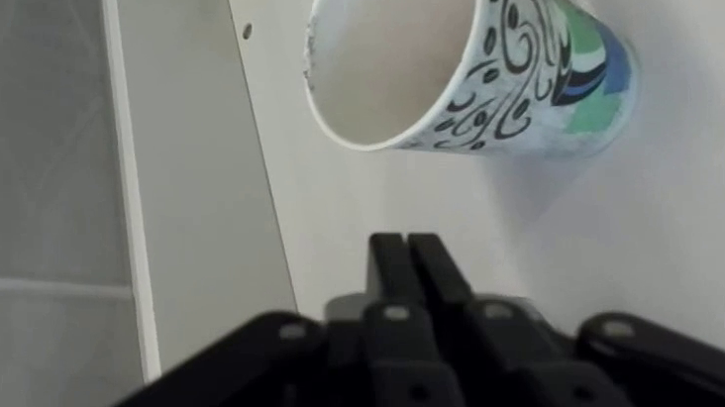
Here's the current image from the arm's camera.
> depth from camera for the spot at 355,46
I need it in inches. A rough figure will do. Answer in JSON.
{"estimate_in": 11}
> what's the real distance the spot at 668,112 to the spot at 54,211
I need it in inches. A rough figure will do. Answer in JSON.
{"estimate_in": 12}
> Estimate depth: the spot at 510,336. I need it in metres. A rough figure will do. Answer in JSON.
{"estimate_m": 0.12}
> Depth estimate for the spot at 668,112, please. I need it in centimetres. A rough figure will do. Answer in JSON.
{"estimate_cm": 30}
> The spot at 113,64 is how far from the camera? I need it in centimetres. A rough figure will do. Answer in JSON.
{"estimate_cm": 46}
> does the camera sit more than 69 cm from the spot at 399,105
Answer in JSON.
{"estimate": false}
